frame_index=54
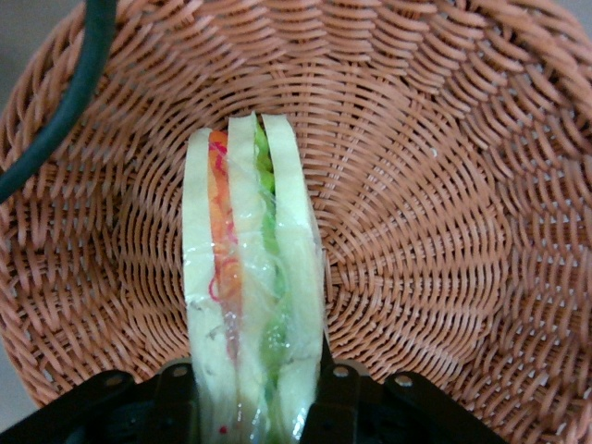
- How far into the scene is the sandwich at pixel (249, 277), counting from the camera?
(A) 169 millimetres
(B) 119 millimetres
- B
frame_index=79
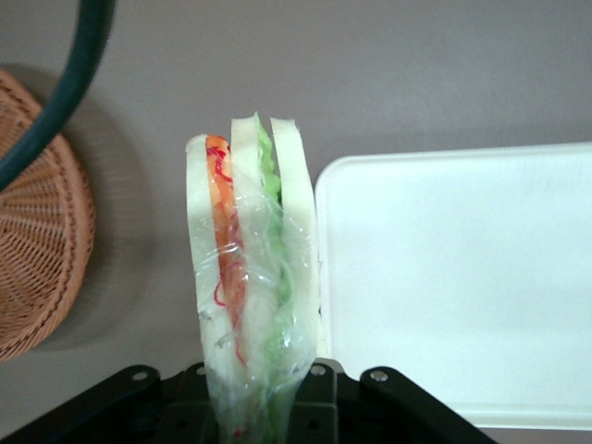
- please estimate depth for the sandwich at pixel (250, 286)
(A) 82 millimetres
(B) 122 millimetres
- B
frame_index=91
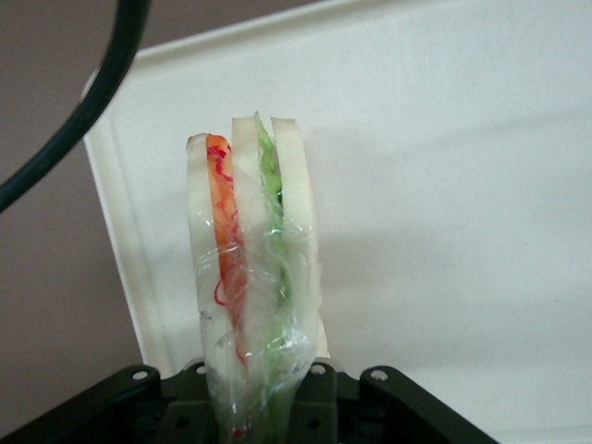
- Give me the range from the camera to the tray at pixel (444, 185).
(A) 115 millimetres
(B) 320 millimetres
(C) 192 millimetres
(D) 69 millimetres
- C
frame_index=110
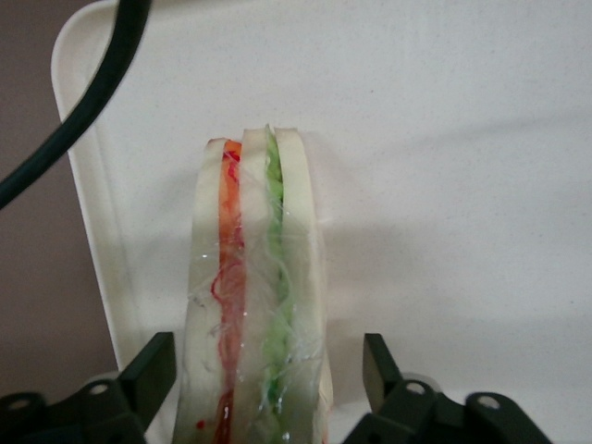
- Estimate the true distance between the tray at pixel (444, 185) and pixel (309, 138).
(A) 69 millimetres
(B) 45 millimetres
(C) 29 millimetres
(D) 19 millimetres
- A
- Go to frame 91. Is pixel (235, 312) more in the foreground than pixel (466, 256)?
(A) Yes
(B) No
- A
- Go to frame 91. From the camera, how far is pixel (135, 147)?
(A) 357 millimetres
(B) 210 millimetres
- B
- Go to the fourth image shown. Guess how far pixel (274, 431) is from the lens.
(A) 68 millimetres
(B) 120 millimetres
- B
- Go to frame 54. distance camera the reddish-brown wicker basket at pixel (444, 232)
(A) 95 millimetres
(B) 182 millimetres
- B
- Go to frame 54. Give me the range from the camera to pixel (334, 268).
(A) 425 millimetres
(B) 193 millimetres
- B
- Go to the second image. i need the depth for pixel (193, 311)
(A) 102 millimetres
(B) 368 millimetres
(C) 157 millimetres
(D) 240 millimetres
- B
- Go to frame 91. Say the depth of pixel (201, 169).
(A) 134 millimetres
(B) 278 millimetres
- A
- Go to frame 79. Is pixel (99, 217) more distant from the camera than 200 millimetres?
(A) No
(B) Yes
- B
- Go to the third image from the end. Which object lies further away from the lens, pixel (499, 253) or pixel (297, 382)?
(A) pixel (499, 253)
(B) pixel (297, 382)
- A
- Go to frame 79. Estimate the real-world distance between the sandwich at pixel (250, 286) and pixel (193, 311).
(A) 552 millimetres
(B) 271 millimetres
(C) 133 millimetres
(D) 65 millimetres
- B
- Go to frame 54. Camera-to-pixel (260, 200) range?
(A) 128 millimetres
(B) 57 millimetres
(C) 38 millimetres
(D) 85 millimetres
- A
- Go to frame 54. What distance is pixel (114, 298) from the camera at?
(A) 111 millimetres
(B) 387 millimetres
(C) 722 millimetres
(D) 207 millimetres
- D
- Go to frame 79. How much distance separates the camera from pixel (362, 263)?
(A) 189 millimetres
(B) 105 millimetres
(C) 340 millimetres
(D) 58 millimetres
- C
